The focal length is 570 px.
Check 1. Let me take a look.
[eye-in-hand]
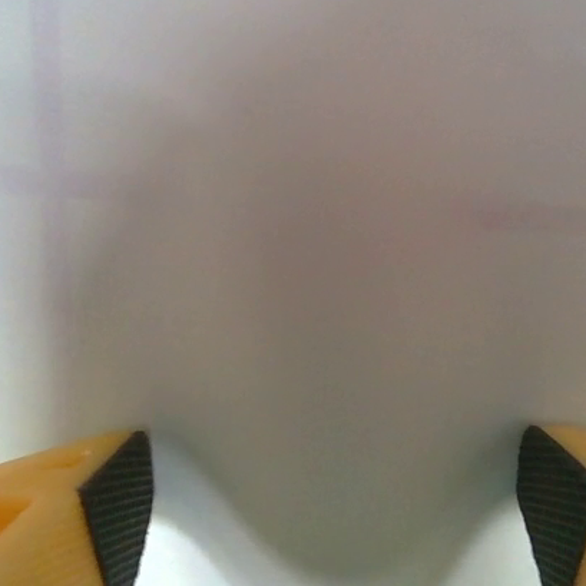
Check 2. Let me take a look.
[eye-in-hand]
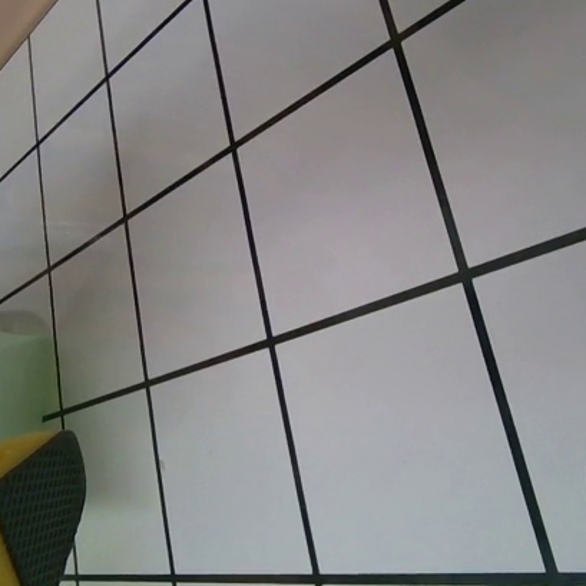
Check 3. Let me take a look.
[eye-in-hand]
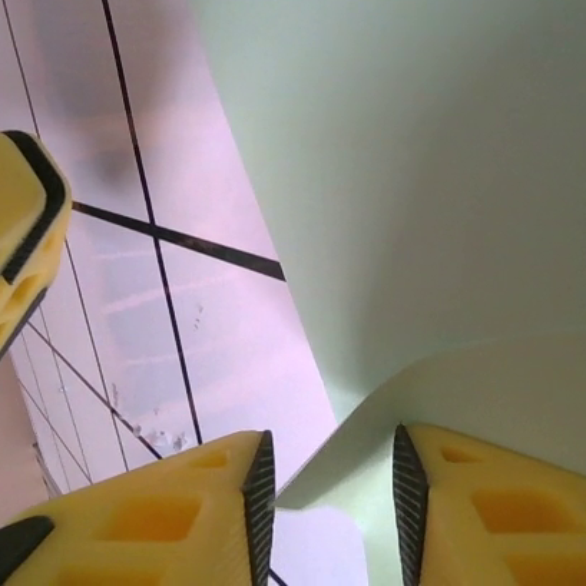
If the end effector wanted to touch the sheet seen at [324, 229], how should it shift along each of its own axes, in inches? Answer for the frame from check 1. left: 0.1 inches; up: 1.5 inches; forward: 0.3 inches
